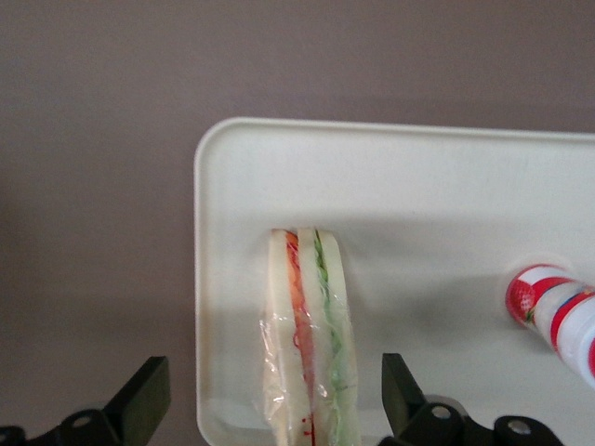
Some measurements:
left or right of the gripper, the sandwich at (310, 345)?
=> right
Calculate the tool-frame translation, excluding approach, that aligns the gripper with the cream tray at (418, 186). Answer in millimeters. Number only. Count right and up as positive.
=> [+97, +66]
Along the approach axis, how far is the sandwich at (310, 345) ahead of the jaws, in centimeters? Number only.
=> 4.7
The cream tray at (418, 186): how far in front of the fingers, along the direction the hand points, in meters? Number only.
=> 0.106
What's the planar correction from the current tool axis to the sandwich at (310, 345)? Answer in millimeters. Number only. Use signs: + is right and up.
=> [+18, -25]
